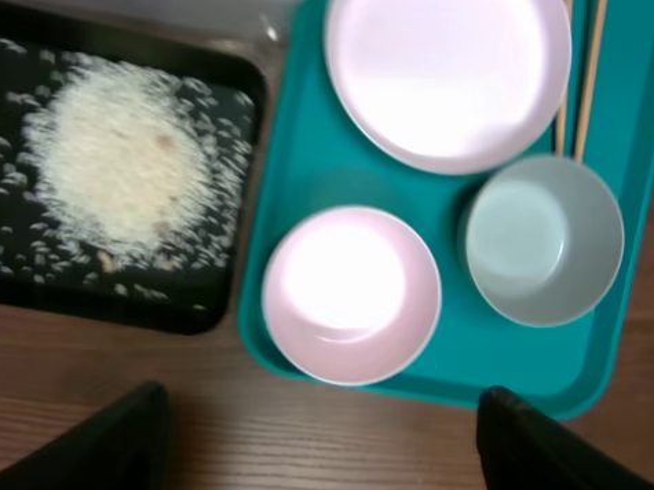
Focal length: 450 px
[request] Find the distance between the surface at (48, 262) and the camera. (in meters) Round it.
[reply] Looks like 0.32 meters.
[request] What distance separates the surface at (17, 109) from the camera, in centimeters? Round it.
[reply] About 31 centimeters.
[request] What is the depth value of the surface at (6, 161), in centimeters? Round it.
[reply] The depth is 31 centimeters.
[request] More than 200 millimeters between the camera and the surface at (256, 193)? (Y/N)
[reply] Y
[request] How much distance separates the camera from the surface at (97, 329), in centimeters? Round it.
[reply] Estimated at 32 centimeters.
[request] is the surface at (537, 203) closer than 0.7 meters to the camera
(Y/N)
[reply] Y
